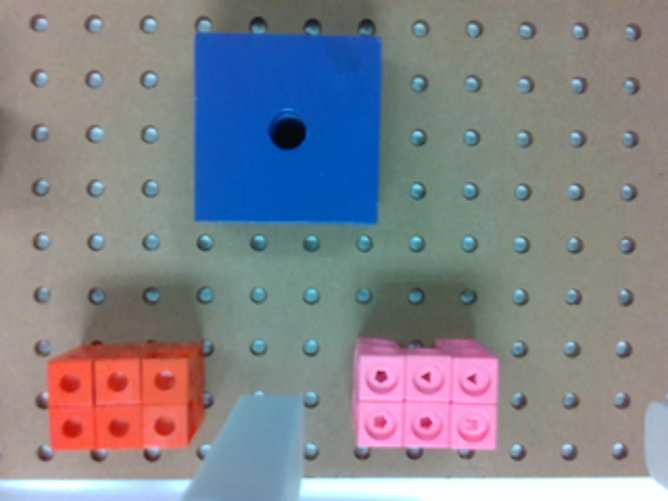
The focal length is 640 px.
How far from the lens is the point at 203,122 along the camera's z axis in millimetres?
274

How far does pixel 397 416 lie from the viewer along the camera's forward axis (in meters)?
0.274

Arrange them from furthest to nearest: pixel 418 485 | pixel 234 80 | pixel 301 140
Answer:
pixel 418 485
pixel 301 140
pixel 234 80

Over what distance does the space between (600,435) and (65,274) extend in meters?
0.269

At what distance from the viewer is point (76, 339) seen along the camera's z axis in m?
0.307

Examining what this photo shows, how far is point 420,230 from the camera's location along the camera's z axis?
1.012 ft

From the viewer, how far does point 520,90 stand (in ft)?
1.010

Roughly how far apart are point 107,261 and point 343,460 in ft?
0.486

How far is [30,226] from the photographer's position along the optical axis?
30.4 centimetres

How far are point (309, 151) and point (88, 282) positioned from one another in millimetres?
125

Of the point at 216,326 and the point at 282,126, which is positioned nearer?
the point at 282,126

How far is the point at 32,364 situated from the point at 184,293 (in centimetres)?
7.9

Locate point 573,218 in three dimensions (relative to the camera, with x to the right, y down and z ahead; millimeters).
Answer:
(115, -15, 311)

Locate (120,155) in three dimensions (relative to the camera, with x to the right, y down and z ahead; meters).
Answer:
(-0.101, -0.044, 0.303)

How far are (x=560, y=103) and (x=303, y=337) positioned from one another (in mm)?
166

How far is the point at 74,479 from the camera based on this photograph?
0.311 meters

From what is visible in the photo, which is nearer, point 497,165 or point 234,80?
point 234,80

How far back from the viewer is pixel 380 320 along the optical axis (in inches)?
12.21

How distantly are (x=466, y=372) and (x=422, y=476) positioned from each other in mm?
74

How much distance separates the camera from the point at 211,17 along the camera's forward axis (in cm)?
30.1

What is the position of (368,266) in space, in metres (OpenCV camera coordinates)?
(0.016, 0.008, 0.309)

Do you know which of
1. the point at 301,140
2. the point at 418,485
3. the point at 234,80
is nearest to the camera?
the point at 234,80

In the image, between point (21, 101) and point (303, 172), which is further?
point (21, 101)
